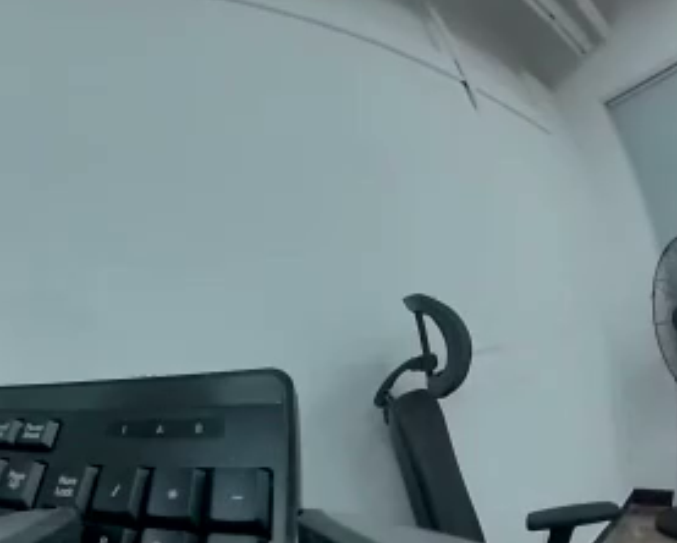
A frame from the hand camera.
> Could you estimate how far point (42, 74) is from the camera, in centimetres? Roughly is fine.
61cm
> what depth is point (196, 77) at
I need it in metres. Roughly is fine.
0.85m
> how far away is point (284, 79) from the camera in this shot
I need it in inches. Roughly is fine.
40in
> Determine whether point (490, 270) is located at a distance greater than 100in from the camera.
no
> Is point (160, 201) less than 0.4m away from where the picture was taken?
no
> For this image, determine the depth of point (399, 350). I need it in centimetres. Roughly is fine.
96cm
